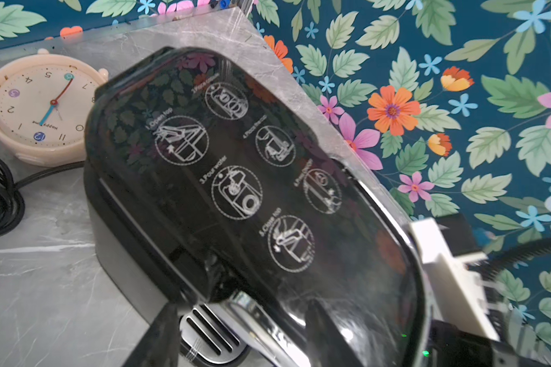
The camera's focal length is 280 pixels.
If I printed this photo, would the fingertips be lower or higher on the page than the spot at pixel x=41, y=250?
lower
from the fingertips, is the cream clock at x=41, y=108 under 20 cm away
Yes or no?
no
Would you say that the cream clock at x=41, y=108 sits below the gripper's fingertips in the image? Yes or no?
no
